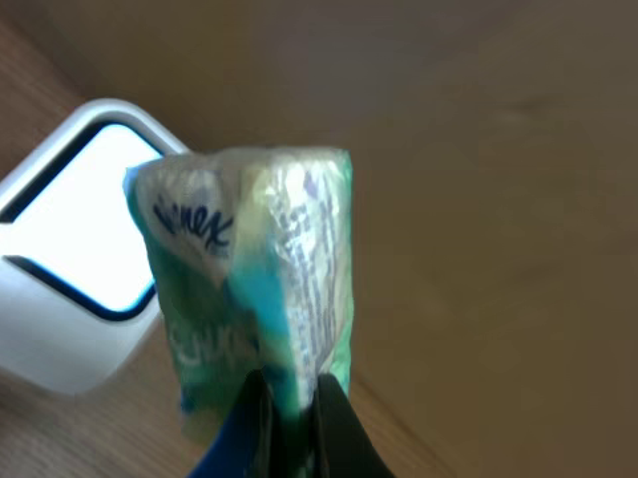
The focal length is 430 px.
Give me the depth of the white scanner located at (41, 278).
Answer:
roughly 18.0 cm
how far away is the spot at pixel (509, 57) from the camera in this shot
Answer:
roughly 20.9 cm
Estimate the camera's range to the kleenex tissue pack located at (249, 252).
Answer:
roughly 7.9 cm
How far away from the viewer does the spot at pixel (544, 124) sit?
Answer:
roughly 22.3 cm
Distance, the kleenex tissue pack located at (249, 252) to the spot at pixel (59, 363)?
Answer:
roughly 17.6 cm
